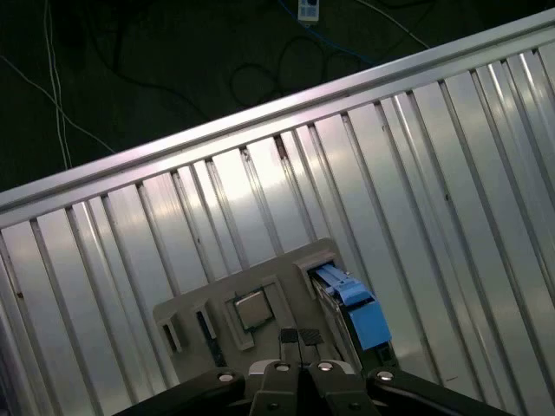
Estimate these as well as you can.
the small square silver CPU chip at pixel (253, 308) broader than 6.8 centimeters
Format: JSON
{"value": false}

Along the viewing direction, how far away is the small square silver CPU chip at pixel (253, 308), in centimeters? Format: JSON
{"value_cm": 35.7}

